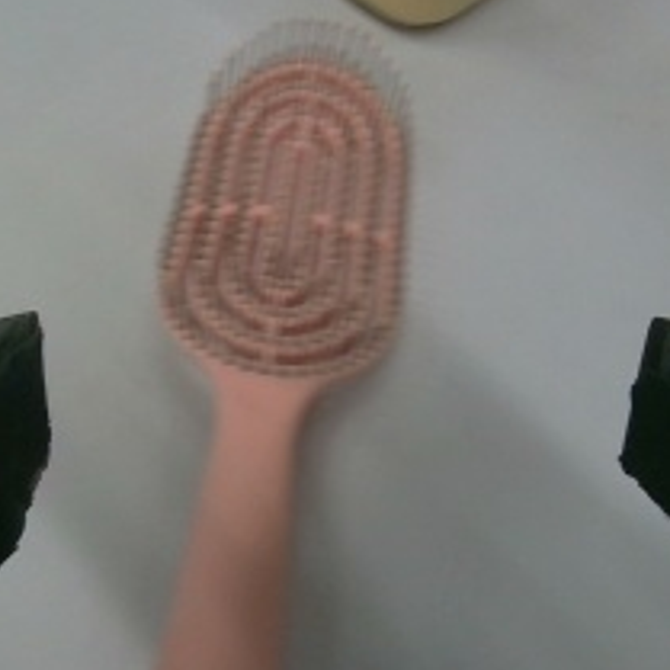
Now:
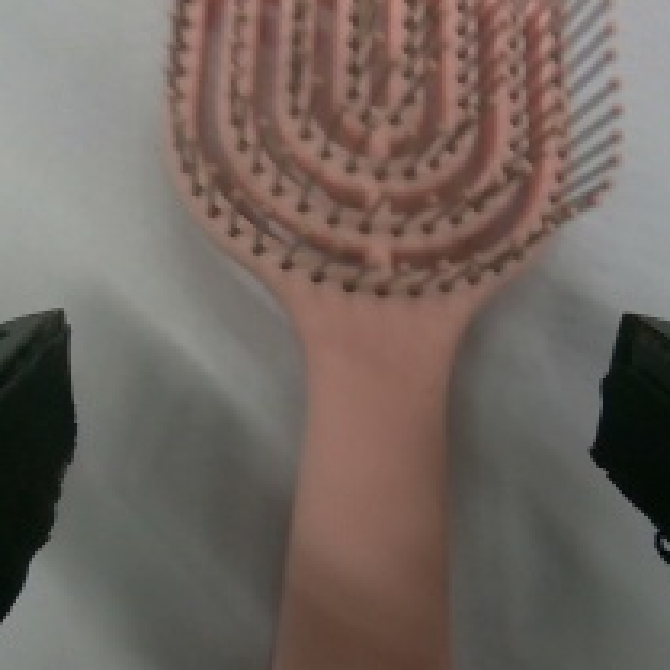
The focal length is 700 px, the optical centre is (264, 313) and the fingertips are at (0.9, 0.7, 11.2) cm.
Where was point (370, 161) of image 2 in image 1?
[270, 307]
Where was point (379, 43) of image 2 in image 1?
[285, 248]
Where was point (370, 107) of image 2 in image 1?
[274, 279]
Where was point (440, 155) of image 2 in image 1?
[312, 306]
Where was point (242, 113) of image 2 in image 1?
[202, 279]
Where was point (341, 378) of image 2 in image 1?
[232, 420]
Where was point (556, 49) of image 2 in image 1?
[395, 260]
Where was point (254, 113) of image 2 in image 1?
[209, 280]
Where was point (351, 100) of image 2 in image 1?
[264, 276]
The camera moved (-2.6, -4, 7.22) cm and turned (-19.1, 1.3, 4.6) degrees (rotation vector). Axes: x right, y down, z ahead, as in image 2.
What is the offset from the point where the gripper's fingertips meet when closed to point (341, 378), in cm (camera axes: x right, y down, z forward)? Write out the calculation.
Match in image 1: (232, 420)
Lens distortion: small
With the camera's turn undone = (232, 420) rotated by (19.1, -1.3, -4.6) degrees = (215, 188)
Parallax in y = 188 - 378 = -190 px
Pixels from centre = 188 - 313 = -125 px
Depth = (focal length * move down - pixels from centre * move ahead) / parallax = (700 * (-4) - (-125) * 7.22) / (-190) = (-2800 - (-902.5)) / (-190) = -1897.5 / (-190) = 10.0 cm
Right of the camera = (x - centre x) * depth / focal length = (341 - 264) * 10.0 / 700 = 1.1 cm
Down from the camera = (y - centre y) * depth / focal length = (378 - 313) * 10.0 / 700 = 0.9 cm
Offset = (right, down, depth) - fingertips = (1.1, 0.9, 10.0) - (0.9, 0.7, 11.2) = (0.2, 0.2, -1.2) cm
Between the fingers? yes
